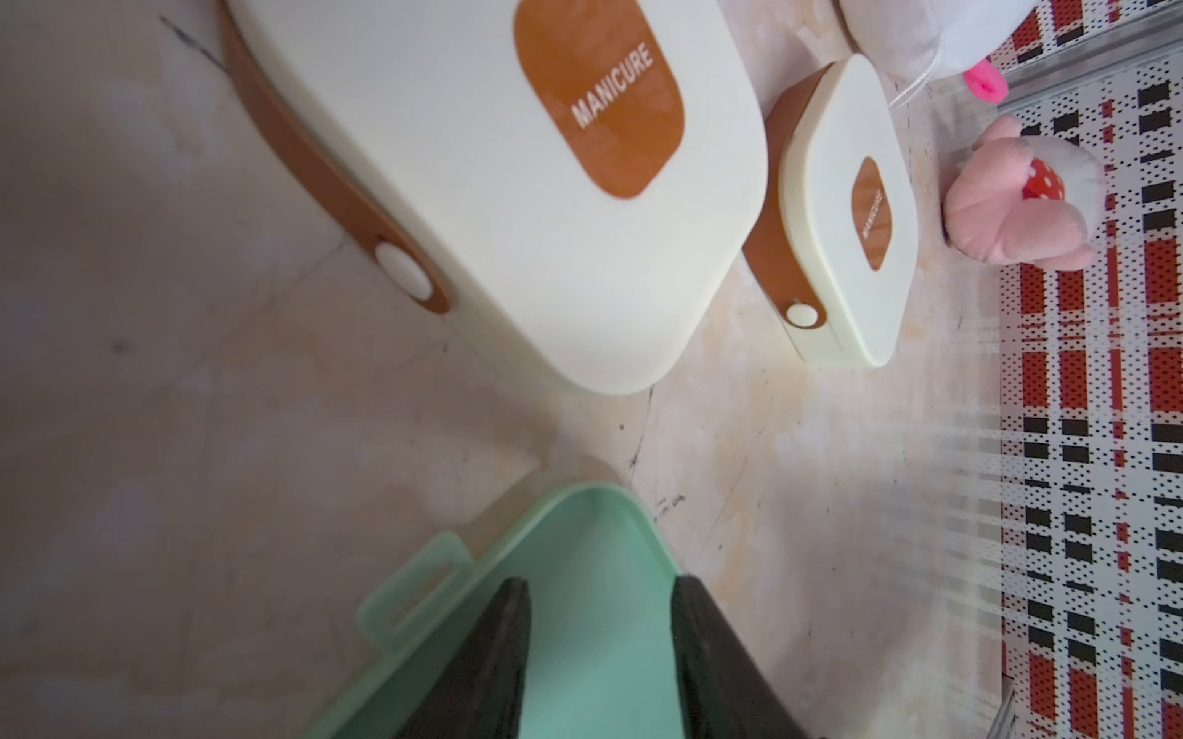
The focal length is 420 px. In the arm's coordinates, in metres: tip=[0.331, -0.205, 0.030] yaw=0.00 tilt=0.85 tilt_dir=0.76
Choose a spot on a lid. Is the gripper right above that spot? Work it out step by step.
Lid: at (548, 132)
Spot straight below the gripper: (566, 582)
Gap right in the image: about -0.023 m
Gap up in the image: about 0.089 m
Image right, in the arm's axes = (cos(yaw), sin(yaw)) = (cos(0.00), sin(0.00)) = (1.000, 0.000)
Image up, in the arm's axes = (-sin(yaw), cos(yaw)) = (0.000, 1.000)
Move = gap right * image right + gap up * image up = -0.023 * (1.000, 0.000) + 0.089 * (0.000, 1.000) = (-0.023, 0.089) m
New position = tip + move = (0.331, -0.205) + (-0.023, 0.089) = (0.308, -0.116) m
Length of the move = sqrt((-0.023)^2 + 0.089^2) = 0.092 m
Lined up (within 0.02 m)? 0.092 >= 0.02, so no
